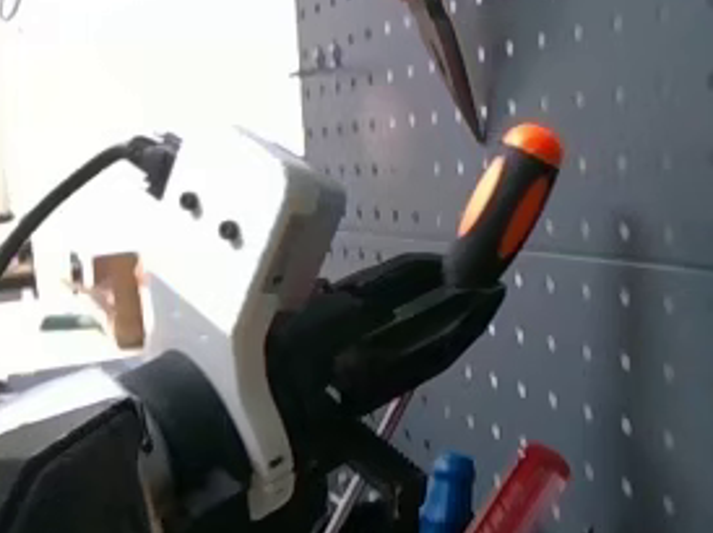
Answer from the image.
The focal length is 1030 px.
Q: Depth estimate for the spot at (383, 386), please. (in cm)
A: 31.6 cm from the camera.
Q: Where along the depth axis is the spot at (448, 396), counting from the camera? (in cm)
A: I'd estimate 48.7 cm.
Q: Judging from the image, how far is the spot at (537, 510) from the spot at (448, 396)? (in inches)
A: Close to 5.1 in.
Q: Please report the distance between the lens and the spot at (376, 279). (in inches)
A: Approximately 12.6 in.
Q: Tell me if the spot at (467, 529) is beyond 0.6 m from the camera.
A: nope
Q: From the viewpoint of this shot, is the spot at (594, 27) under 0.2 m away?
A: nope
